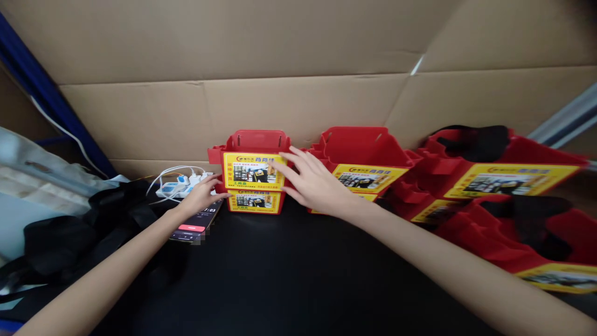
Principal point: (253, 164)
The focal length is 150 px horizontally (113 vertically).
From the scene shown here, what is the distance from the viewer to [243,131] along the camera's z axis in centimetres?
37.5

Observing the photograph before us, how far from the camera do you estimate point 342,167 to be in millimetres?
284

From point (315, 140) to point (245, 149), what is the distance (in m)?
0.185

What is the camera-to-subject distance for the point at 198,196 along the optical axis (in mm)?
302

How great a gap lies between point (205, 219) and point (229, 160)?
22.4 centimetres

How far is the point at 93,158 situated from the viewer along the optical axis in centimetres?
48.7

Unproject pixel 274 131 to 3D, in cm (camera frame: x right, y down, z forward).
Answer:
(5.2, -10.8, 37.1)

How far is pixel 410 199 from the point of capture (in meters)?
0.352

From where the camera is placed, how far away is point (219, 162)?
31.6 centimetres

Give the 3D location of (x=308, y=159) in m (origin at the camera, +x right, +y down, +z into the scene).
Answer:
(0.089, -0.011, 0.239)

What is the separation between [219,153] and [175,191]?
260 millimetres

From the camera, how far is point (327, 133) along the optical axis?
1.106ft

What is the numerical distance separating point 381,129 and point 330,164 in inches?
6.74

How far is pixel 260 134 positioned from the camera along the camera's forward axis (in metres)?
0.375

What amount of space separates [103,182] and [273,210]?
455 mm

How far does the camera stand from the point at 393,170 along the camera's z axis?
279mm

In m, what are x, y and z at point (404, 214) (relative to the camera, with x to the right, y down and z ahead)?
(0.383, 0.166, 0.377)
